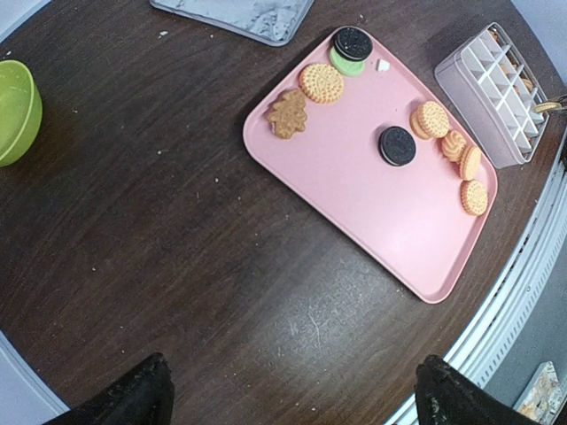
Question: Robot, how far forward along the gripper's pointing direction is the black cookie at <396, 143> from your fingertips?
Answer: Estimated 25.8 centimeters.

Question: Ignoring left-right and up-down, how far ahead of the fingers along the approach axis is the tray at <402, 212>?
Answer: The tray at <402, 212>: 23.5 centimeters.

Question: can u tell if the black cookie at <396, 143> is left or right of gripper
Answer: That's right.

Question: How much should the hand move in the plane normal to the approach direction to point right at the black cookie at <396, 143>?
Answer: Move the gripper 11.4 centimeters to the right and 3.7 centimeters up.

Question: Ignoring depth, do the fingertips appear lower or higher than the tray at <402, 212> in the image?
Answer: The fingertips are lower in the image.

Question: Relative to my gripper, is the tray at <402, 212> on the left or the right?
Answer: Looks like right.

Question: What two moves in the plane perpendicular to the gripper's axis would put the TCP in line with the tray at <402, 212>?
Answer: In the end effector's frame, pointing the fingers straight at the tray at <402, 212> calls for a shift of 12.2 centimeters to the right and 3.7 centimeters down.

